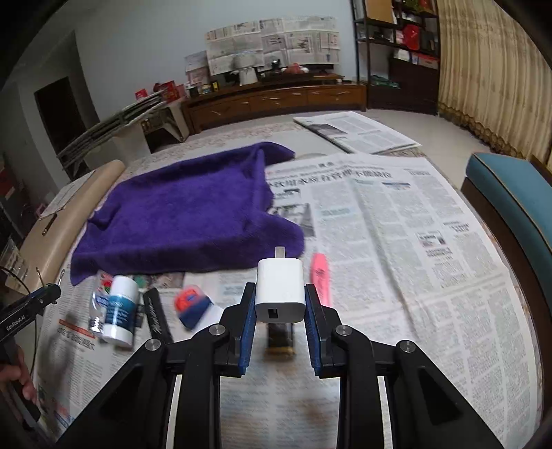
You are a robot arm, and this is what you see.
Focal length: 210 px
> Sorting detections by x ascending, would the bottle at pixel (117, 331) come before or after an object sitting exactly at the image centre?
Before.
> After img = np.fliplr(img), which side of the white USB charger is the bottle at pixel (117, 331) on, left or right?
Right.
